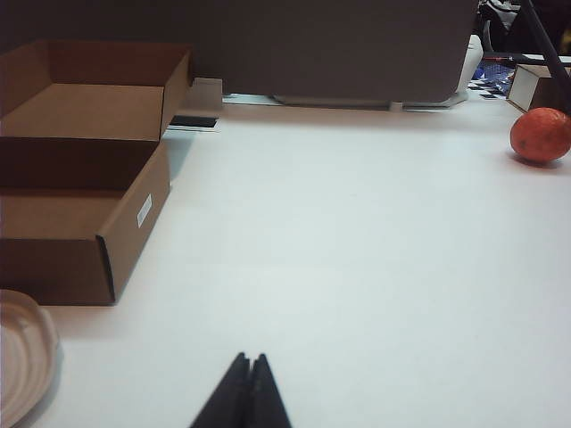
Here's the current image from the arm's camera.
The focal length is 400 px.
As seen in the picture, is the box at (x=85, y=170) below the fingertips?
No
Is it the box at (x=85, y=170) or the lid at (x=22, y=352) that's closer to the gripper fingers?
The lid
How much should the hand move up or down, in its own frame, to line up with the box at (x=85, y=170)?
Down: 11.4 cm
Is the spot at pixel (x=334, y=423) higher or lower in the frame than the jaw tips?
Lower
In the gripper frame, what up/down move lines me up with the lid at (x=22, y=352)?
Down: 13.5 cm
